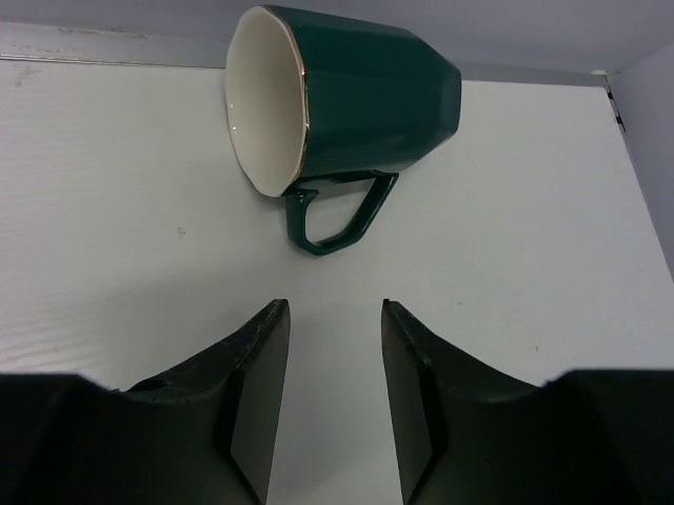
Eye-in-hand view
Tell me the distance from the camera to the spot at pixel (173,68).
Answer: 22 cm
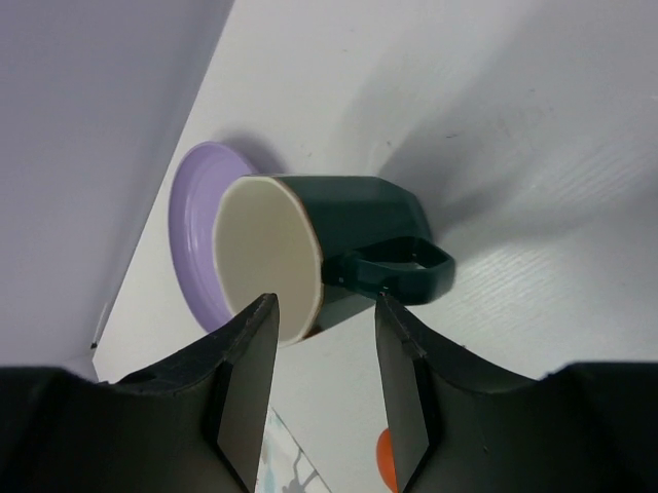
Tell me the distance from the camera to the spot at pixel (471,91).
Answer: 22 cm
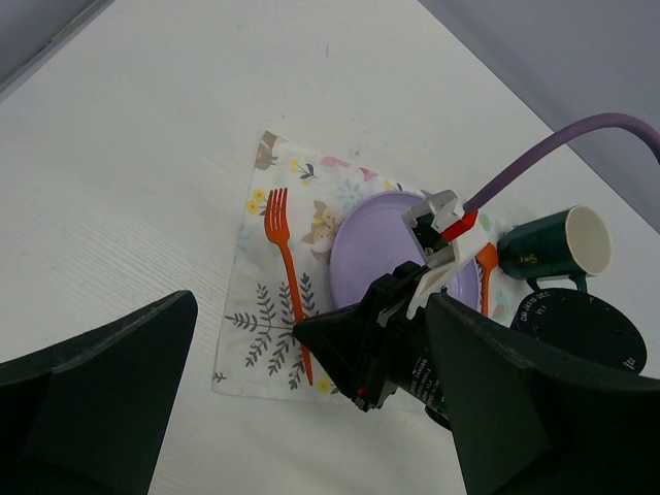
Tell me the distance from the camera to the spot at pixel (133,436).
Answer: 10 cm
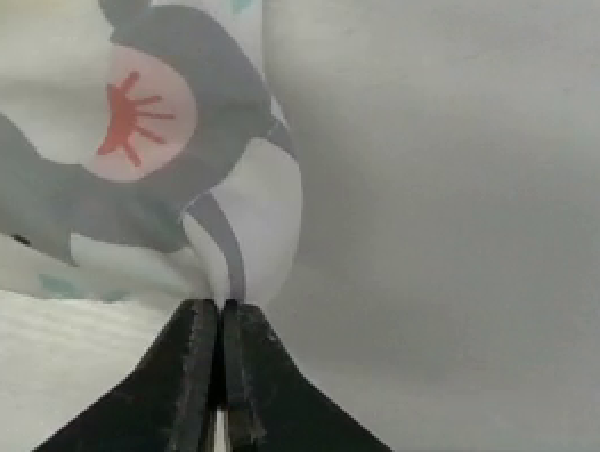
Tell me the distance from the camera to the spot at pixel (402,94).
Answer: 21 cm
